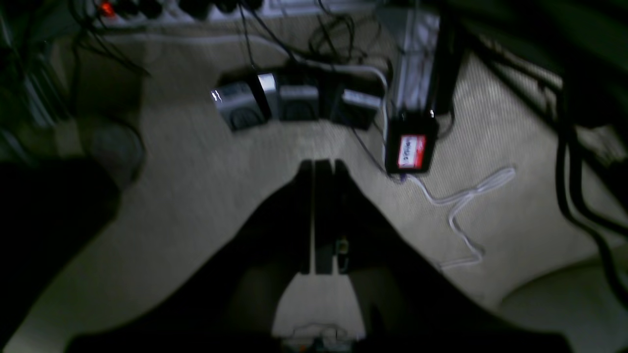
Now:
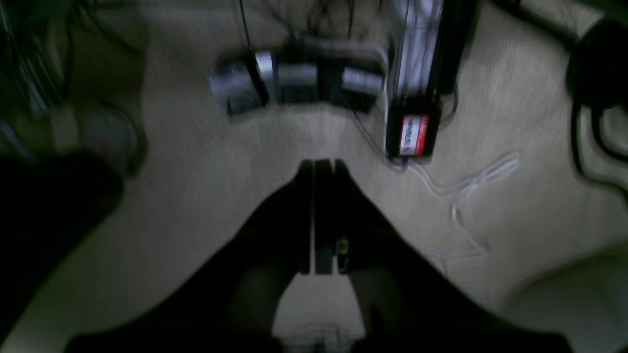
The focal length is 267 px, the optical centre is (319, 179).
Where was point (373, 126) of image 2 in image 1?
[371, 143]
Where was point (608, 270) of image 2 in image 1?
[598, 277]
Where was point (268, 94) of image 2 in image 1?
[270, 112]
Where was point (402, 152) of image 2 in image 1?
[401, 165]
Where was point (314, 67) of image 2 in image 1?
[315, 87]
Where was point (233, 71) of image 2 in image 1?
[237, 90]
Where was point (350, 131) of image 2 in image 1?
[350, 146]
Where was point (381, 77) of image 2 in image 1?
[380, 98]
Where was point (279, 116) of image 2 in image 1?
[281, 132]
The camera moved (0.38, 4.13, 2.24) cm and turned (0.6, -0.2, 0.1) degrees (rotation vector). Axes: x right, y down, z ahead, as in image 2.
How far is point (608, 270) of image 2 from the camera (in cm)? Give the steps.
Same point in image 1: (598, 277)
Lens distortion: too large to triangulate
Depth ≈ 84.1 cm
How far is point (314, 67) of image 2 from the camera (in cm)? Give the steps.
Same point in image 1: (315, 87)
Lens distortion: small
Without the rotation = (315, 87) rotated by (-0.6, 0.2, -0.1) degrees = (316, 90)
Parallax in y = 90 − 67 = 23 px
Pixels from centre = 90 − 179 = -89 px
Depth = (focal length × move down − pixels from centre × move ahead) / parallax = (267 × 4.13 − (-89) × 2.24) / 23 = (1102.71 − (-199.36)) / 23 = 1302.07 / 23 = 56.6 cm
